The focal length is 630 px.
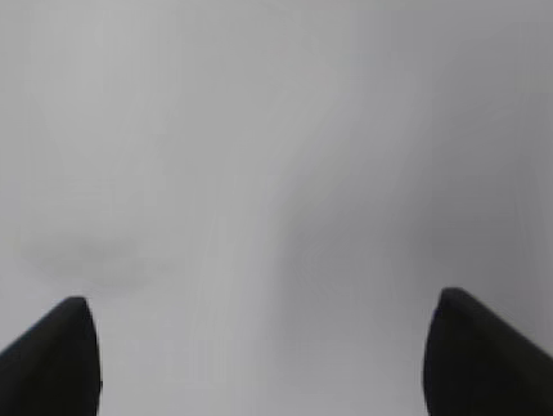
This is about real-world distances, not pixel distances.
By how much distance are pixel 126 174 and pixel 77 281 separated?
5.5cm

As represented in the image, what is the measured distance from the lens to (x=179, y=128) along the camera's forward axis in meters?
0.274

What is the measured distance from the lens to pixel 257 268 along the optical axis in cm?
28.4

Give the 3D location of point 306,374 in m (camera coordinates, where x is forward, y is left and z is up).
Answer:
(0.292, -0.014, -0.077)

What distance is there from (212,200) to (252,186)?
0.019 metres

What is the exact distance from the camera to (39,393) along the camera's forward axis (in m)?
0.092

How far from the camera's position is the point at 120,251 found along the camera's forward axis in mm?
285

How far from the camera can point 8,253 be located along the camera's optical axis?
0.941ft

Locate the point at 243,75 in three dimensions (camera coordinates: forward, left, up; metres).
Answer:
(0.269, 0.014, 0.056)

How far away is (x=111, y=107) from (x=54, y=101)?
25 mm

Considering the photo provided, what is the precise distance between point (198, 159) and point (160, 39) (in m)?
0.053

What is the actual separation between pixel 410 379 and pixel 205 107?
0.154m

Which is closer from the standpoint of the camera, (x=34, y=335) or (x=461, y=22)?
(x=34, y=335)

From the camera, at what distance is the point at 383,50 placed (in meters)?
0.265

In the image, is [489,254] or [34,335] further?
[489,254]

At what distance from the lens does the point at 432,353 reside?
0.380ft

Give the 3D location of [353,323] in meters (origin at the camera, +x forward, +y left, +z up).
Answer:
(0.286, -0.035, -0.053)

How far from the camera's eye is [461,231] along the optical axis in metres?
0.277

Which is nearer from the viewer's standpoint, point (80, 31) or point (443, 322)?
point (443, 322)

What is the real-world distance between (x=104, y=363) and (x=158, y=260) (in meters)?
0.057

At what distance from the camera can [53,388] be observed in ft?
0.317
